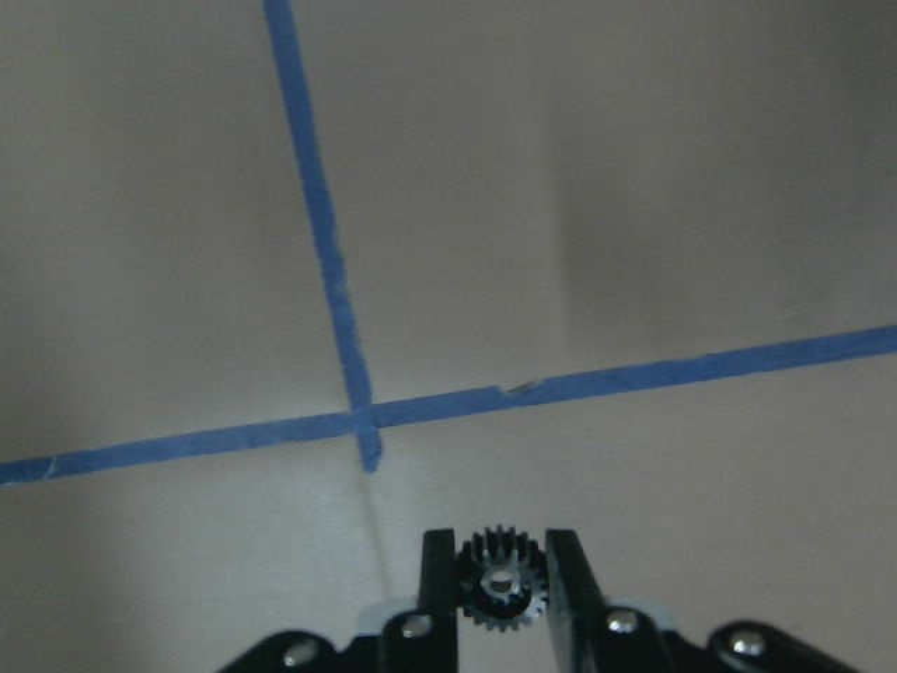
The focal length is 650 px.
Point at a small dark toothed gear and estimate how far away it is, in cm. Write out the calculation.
Location: (499, 567)
Endpoints: (496, 528), (506, 628)
Apparent size = √((506 − 496)² + (628 − 528)²) = 100 px
True size ≈ 2.1 cm
Depth = focal length × true size ÷ apparent size = 650 × 2.1 ÷ 100 = 13.7 cm
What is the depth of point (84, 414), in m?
0.27
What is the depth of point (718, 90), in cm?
22.5
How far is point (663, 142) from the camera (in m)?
0.23
